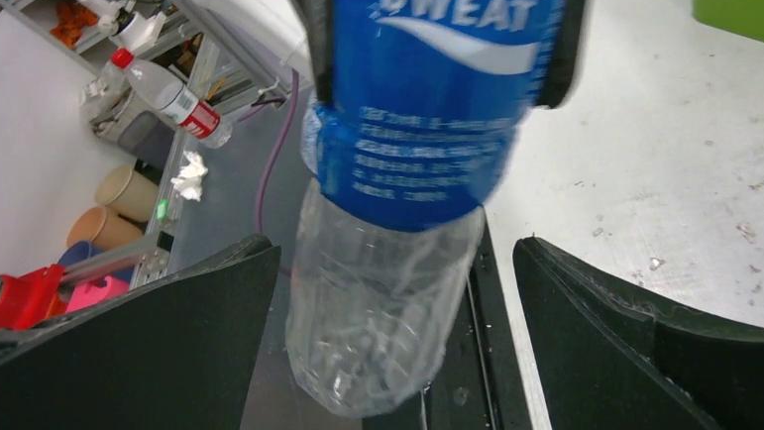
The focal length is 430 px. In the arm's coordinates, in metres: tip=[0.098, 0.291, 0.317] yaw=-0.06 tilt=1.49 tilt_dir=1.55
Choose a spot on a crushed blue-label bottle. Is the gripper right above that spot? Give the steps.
Crushed blue-label bottle: at (448, 18)
Spot straight below the gripper: (552, 393)
Gap right in the picture ≈ 0.047 m, ignoring height (the point only appears left of the landing spot because of the viewpoint)
Gap up in the picture ≈ 0.006 m
Picture right, in the arm's axes = (cos(yaw), sin(yaw)) = (cos(-0.06), sin(-0.06)) = (0.998, -0.060)
Picture up, in the arm's axes = (-sin(yaw), cos(yaw)) = (0.060, 0.998)
Move = gap right × picture right + gap up × picture up = 0.047 × (0.998, -0.060) + 0.006 × (0.060, 0.998) = (0.047, 0.003) m
Target = tip + move = (0.098, 0.291) + (0.047, 0.003) = (0.145, 0.294) m
Distance to move = √(0.047² + 0.003²) = 0.047 m
Lined up (within 0.02 m)? 0.047 ≥ 0.02, so no
